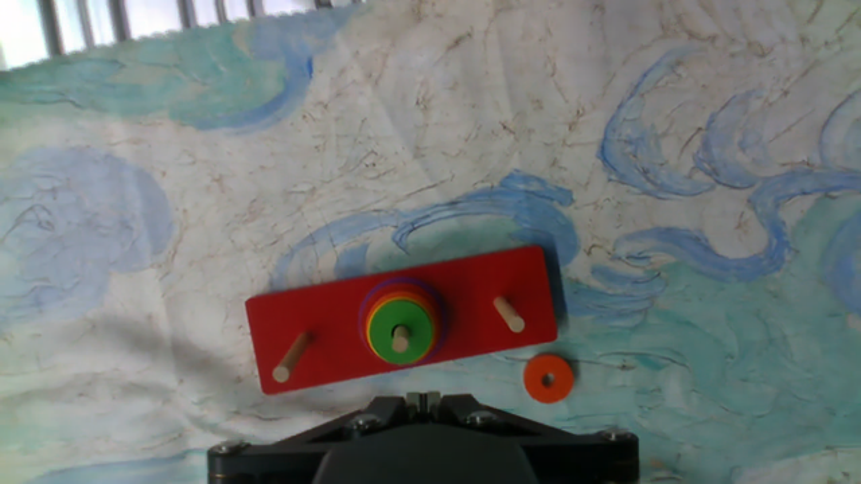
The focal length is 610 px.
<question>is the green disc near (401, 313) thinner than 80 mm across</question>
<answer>yes</answer>
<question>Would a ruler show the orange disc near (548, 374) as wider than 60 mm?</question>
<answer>no</answer>
